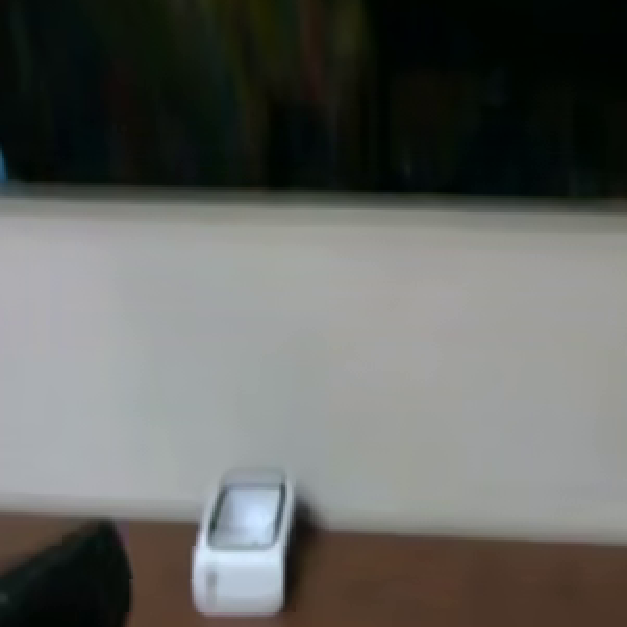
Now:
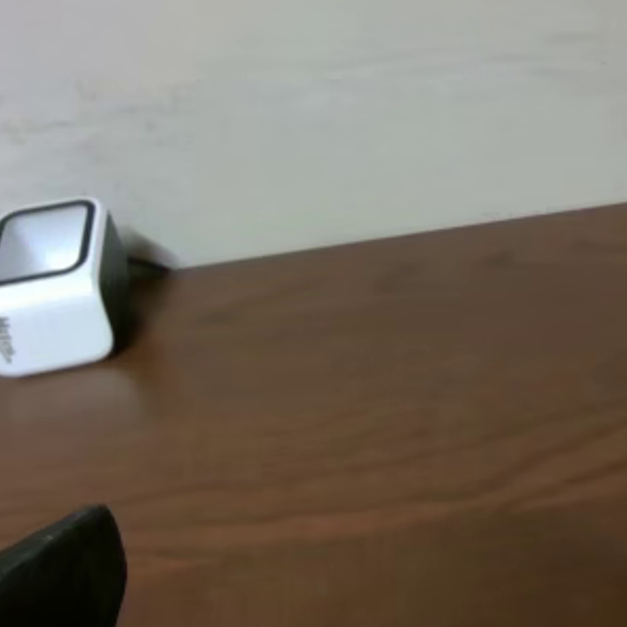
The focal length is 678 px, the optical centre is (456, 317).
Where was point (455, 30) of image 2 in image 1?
[564, 404]
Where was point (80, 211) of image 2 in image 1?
[277, 492]
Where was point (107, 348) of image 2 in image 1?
[277, 609]
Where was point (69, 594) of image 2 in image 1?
on the gripper
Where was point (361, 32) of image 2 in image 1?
[497, 396]
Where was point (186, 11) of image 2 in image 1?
[380, 365]
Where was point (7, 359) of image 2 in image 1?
[210, 602]
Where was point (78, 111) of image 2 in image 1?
[288, 413]
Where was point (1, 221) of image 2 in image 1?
[223, 486]
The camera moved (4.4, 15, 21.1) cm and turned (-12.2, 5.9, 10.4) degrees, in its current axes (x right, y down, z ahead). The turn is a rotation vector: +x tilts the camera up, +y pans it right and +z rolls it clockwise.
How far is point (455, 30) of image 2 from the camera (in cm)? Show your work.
In image 1: (564, 404)
Lens distortion: small
Without the rotation = (564, 404) rotated by (12.2, -5.9, -10.4) degrees = (494, 245)
Parallax in y = 245 - 30 = 215 px
Pixels from centre = 245 - 317 = -72 px
Depth = (focal length * move down - pixels from centre * move ahead) / parallax = (678 * 15 - (-72) * 21.1) / 215 = (10170 - (-1519.2)) / 215 = 11689.2 / 215 = 54.4 cm
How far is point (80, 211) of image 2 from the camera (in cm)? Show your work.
In image 1: (277, 492)
Lens distortion: small
Without the rotation = (277, 492) rotated by (12.2, -5.9, -10.4) degrees = (230, 383)
Parallax in y = 383 - 211 = 172 px
Pixels from centre = 383 - 317 = 66 px
Depth = (focal length * move down - pixels from centre * move ahead) / parallax = (678 * 15 - 66 * 21.1) / 172 = (10170 - 1392.6) / 172 = 8777.4 / 172 = 51.0 cm
